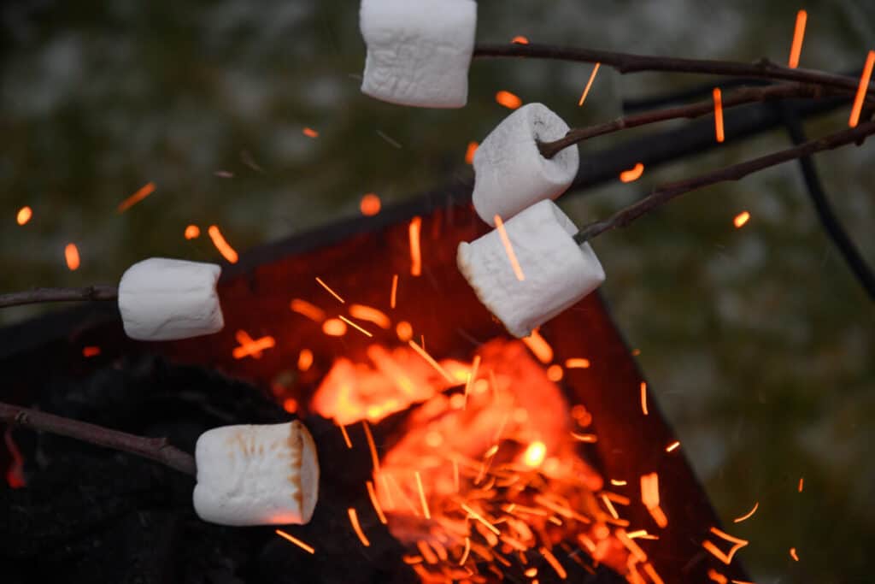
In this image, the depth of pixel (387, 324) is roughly 43.3 cm.
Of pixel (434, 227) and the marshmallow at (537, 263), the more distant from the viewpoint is pixel (434, 227).
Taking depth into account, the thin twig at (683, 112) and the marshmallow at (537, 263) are 4.9 cm apart.
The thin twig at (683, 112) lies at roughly 30.7 cm from the camera.
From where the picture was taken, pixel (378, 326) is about 43.3 cm away.
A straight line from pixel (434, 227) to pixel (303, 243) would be 4.3 cm long.
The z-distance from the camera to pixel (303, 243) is 42.6 cm.
